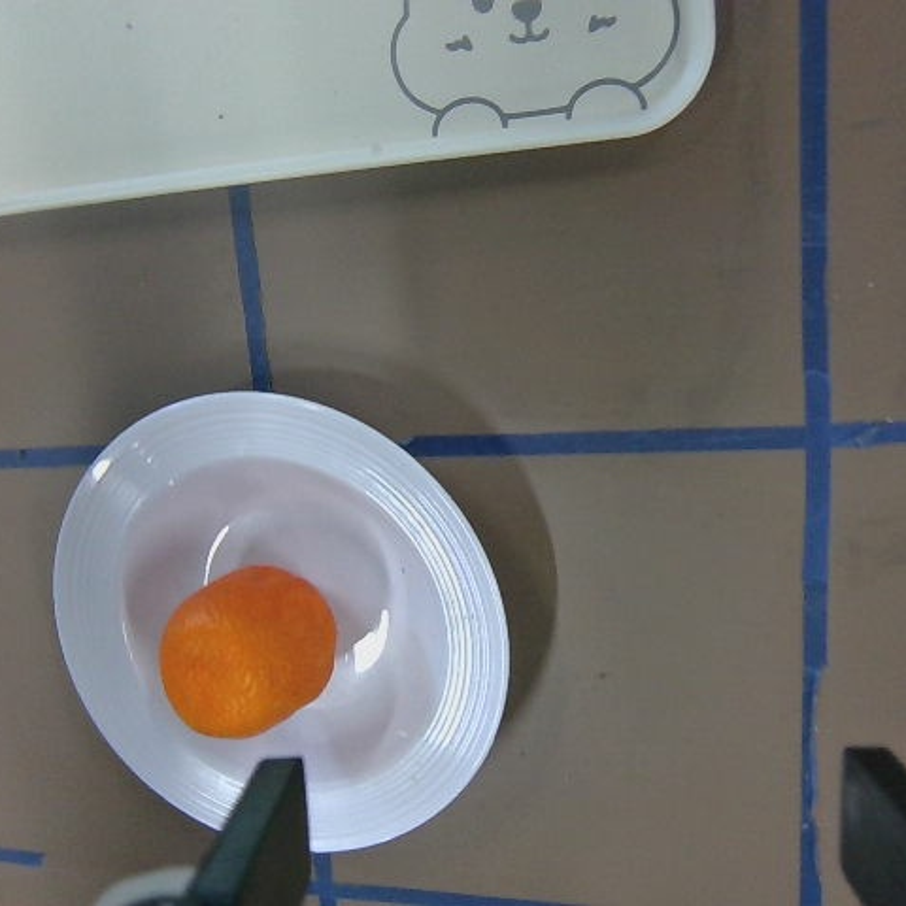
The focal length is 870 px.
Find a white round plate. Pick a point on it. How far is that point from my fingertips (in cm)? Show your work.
Where the fingertips would meet: at (570, 775), depth ≈ 16.0 cm
White round plate: at (225, 482), depth ≈ 39.8 cm
Forward = object depth - fingertip depth = 39.8 - 16.0 = 23.8 cm
Right of the fingertips ≈ -14.1 cm
Down from the fingertips ≈ -4.4 cm
Straight-line distance = √(forward² + right² + down²) = √(23.8² + (-14.1)² + (-4.4)²) = 28.0 cm
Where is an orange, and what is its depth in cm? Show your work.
Pixel: (250, 640)
Edge pixels: (204, 587), (289, 714)
Span in pixels = √((289 - 204)² + (714 - 587)²) = 153 px
Real span ≈ 6.6 cm
Depth = focal length × real span / span in pixels = 870 × 6.6 / 153 = 37.5 cm
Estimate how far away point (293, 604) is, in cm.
38.3
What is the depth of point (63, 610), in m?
0.42
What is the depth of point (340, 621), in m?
0.42
